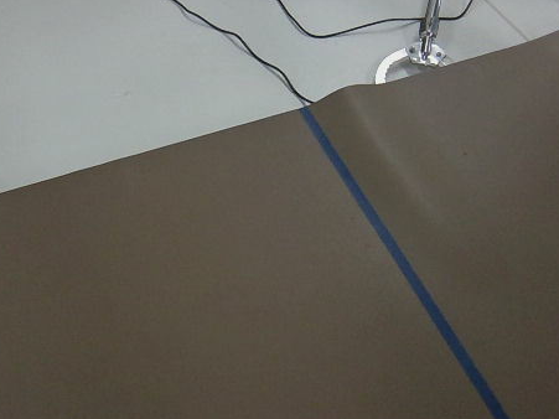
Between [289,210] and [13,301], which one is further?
[289,210]

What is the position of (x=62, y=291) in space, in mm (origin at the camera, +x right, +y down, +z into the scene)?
(-175, 67, 459)

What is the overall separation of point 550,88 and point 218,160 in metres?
0.358

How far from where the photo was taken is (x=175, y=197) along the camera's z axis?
0.517 m

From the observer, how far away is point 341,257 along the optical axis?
489mm

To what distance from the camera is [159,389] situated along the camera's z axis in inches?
16.43

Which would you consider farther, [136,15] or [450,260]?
[136,15]

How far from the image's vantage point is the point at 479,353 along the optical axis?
44.5 cm

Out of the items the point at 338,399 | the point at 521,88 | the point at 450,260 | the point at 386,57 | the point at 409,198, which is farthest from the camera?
the point at 386,57

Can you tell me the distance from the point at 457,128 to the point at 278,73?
27.9 centimetres

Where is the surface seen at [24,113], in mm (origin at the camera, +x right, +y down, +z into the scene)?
(-318, -120, 710)

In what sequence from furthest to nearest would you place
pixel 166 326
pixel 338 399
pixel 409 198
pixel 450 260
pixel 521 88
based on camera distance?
pixel 521 88, pixel 409 198, pixel 450 260, pixel 166 326, pixel 338 399

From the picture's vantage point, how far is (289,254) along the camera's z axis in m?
0.488

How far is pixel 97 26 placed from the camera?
811 mm

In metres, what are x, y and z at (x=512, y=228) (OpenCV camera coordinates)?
(0.204, 0.017, 0.513)

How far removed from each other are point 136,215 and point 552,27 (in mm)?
670

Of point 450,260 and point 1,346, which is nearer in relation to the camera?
point 1,346

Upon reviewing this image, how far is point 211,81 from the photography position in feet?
2.481

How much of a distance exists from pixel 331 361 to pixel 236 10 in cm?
58.3

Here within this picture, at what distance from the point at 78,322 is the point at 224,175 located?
18.3 cm

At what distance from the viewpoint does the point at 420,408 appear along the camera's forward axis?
41.8 centimetres

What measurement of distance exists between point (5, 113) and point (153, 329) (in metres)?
0.417

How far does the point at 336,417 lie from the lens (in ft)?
1.352
